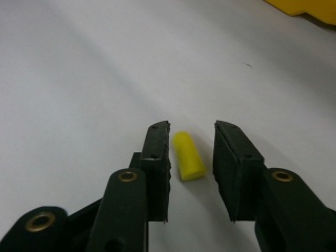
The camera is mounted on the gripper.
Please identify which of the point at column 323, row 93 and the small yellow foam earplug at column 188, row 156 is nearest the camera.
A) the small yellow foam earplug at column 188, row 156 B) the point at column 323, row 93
A)

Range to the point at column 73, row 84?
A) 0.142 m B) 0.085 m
A)

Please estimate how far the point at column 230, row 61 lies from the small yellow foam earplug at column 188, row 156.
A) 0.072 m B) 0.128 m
A)

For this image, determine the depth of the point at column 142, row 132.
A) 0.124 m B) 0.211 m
A)

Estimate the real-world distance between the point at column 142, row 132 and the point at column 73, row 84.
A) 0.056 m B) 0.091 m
A)

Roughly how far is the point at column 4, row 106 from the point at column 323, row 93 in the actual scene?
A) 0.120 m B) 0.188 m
B)

